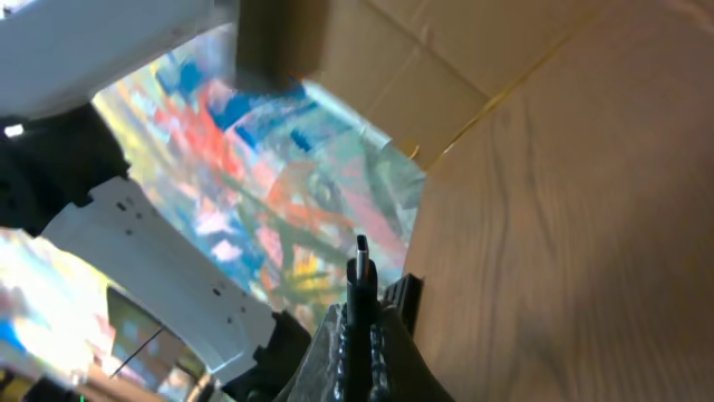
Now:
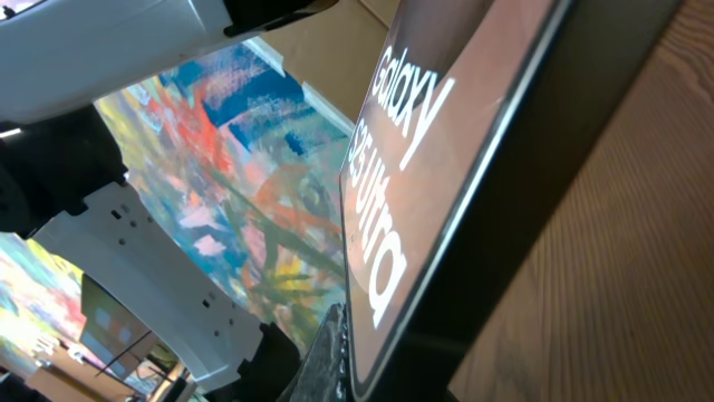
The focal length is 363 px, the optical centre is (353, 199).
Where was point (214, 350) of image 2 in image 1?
[228, 337]
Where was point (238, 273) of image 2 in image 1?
[257, 276]
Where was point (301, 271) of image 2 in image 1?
[319, 269]
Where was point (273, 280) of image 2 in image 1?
[292, 281]
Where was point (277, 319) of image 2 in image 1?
[299, 319]
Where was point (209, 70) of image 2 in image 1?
[210, 74]
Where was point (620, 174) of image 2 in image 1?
[636, 129]
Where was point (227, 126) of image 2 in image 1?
[232, 129]
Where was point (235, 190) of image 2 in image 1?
[247, 192]
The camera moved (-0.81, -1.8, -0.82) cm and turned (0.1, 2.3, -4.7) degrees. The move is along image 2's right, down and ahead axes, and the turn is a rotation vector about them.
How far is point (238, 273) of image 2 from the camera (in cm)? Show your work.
Match in image 1: (257, 276)
Lens distortion: small
Without the rotation = (257, 276) rotated by (-0.1, -2.3, 4.7) degrees = (235, 269)
Parallax in y = 269 − 273 = -4 px, too small to triangulate
Estimated depth ≈ 135.2 cm
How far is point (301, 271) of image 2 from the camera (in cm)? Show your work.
Match in image 1: (319, 269)
Lens distortion: small
Without the rotation = (319, 269) rotated by (-0.1, -2.3, 4.7) degrees = (299, 266)
Parallax in y = 266 − 271 = -5 px, too small to triangulate
Estimated depth ≈ 120.2 cm
